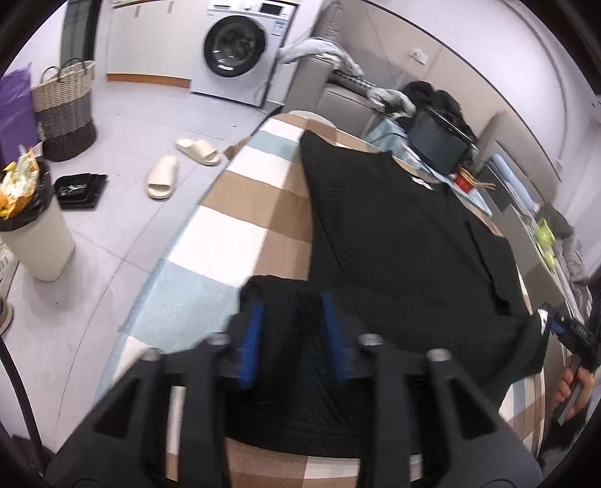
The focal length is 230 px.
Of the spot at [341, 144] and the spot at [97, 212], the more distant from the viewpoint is the spot at [97, 212].
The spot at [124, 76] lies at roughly 1440mm from the camera.
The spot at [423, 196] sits 367mm from the camera.
